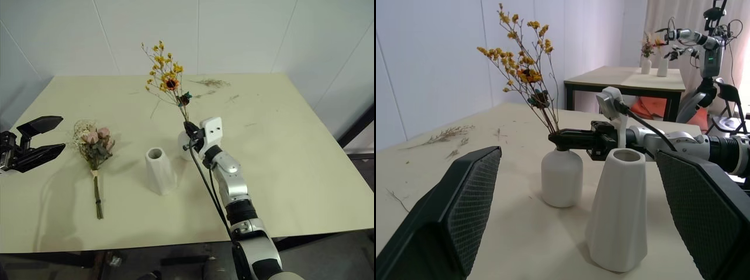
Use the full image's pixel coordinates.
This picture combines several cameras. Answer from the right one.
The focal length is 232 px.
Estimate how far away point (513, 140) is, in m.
0.669
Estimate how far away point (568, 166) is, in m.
0.360
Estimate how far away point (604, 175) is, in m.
0.257
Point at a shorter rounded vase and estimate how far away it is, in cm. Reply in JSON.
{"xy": [562, 176], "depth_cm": 35.9}
